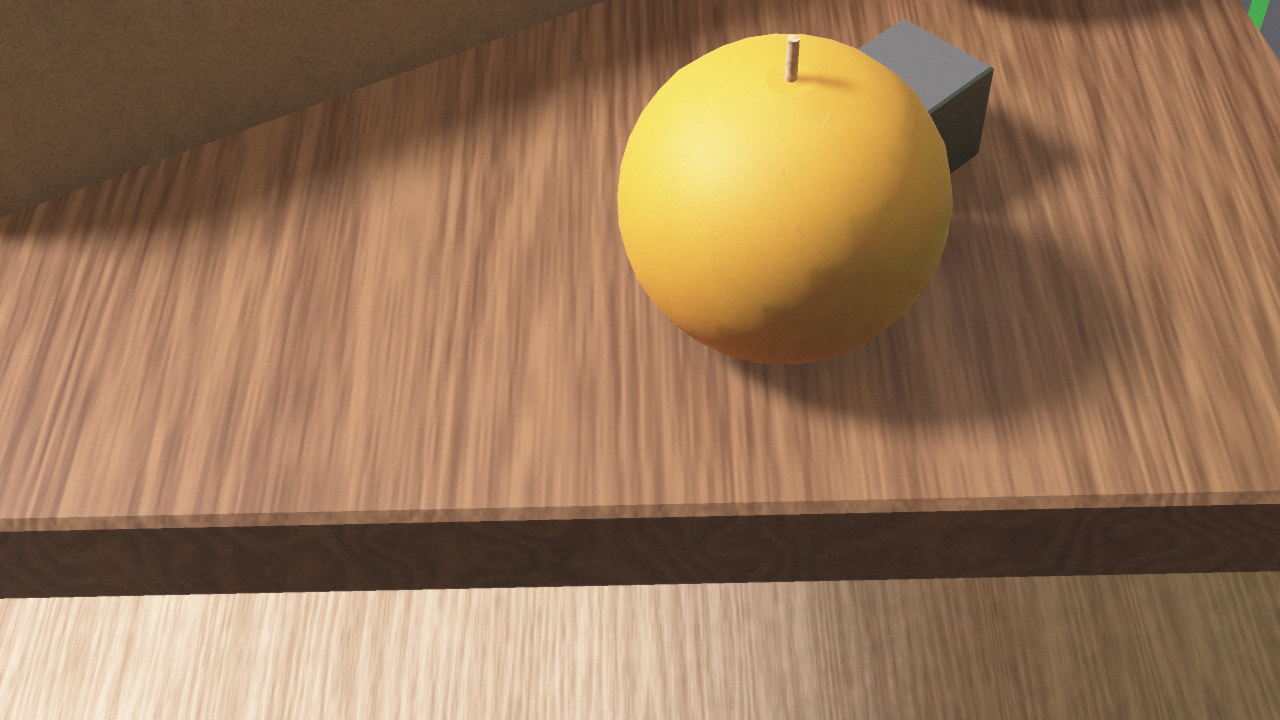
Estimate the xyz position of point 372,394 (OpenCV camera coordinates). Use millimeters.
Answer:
(-61, 8, 357)

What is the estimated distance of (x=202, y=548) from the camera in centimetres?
34.2

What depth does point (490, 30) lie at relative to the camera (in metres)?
0.440

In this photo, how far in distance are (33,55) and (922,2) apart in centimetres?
24.0

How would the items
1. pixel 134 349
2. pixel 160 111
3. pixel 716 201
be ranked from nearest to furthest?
pixel 716 201 → pixel 134 349 → pixel 160 111

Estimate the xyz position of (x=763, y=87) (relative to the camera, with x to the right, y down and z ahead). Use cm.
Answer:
(2.5, -5.6, 32.1)

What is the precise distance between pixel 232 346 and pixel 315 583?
0.197 ft

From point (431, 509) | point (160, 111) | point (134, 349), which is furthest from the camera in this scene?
point (160, 111)

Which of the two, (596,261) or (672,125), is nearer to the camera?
(672,125)

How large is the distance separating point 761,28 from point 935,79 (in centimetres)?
7.7

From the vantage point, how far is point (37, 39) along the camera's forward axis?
37.2 cm

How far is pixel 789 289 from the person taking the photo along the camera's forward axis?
318 mm

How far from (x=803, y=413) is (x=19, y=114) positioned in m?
0.203

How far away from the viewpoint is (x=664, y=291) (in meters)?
0.334

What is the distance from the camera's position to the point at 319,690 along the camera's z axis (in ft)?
3.722

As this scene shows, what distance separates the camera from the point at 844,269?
31.7 centimetres

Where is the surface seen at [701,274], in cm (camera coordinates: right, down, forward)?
(1.3, -1.8, 32.2)

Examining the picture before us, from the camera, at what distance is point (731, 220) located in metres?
0.314

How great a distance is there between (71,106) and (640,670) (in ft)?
2.681

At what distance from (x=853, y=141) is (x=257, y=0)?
0.167m

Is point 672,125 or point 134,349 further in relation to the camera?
point 134,349

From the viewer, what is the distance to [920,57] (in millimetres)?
388
